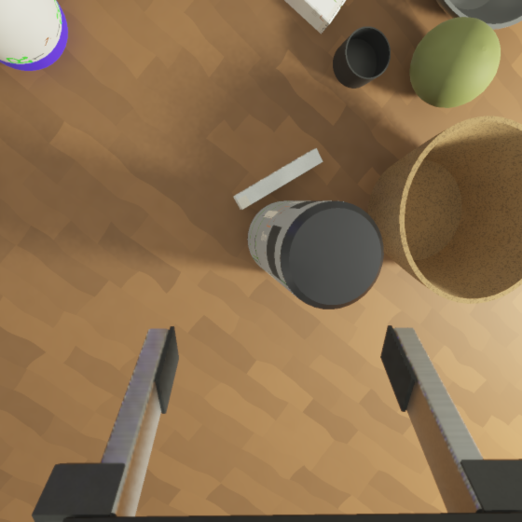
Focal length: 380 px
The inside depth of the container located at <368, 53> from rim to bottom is 2.0 centimetres.
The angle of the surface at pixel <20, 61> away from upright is 1°.
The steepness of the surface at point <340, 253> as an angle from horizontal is 0°.
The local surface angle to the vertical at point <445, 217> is 90°.
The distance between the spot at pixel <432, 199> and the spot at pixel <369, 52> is 14.5 centimetres.
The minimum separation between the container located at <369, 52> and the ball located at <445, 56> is 2.1 centimetres.
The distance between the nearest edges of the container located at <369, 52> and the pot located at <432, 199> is 6.6 centimetres.
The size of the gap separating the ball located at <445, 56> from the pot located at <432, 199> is 2.7 centimetres.
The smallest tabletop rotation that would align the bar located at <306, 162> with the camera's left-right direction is 30°.
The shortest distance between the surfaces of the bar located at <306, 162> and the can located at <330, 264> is 0.9 centimetres.
